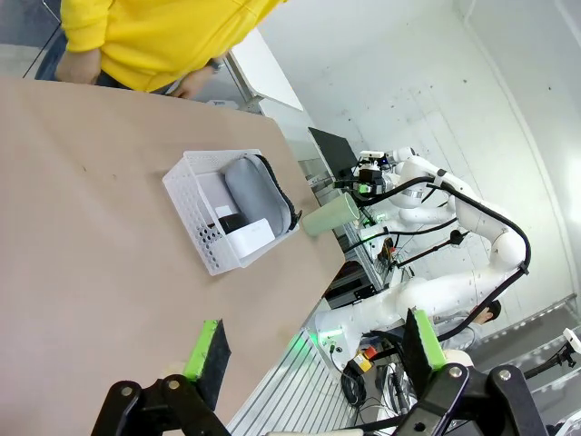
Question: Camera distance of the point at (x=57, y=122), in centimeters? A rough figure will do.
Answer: About 39 cm.

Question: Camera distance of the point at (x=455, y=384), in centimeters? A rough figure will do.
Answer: About 8 cm.

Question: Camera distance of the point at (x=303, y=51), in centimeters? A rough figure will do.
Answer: About 252 cm.

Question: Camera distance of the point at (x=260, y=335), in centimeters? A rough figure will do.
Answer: About 60 cm.

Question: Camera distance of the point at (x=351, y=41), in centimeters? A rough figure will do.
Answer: About 253 cm.

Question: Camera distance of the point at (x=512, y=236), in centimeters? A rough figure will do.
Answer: About 76 cm.

